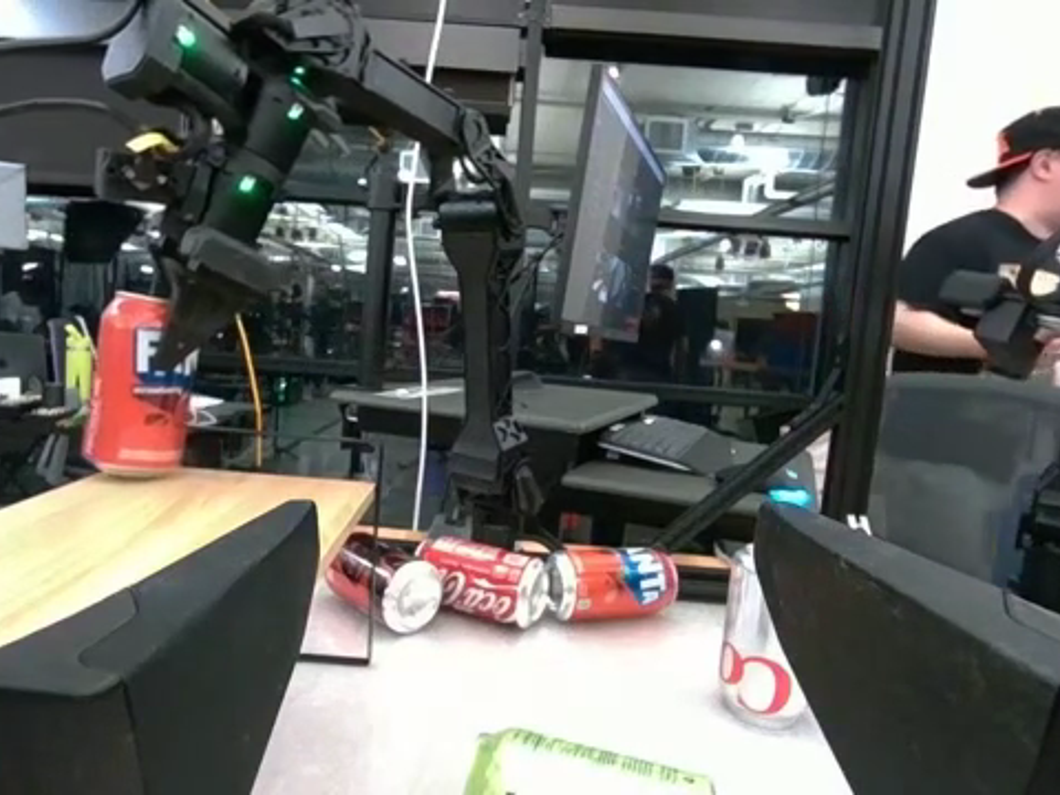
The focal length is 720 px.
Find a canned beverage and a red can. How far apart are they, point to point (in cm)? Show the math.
Canned beverage: at (385, 584), depth ≈ 62.1 cm
Red can: at (140, 407), depth ≈ 48.0 cm
Gap in the image plane ≈ 21.4 cm
Depth gap = 62.1 - 48.0 = 14.1 cm
Distance = √(gap in the image plane² + depth gap²) = √(21.4² + 14.1²) = 25.6 cm
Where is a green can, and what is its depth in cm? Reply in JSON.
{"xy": [528, 762], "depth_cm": 35.0}
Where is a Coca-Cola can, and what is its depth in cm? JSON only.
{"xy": [762, 696], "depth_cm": 51.3}
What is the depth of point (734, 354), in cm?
348.5
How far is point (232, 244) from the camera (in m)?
0.44
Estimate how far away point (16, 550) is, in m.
0.34
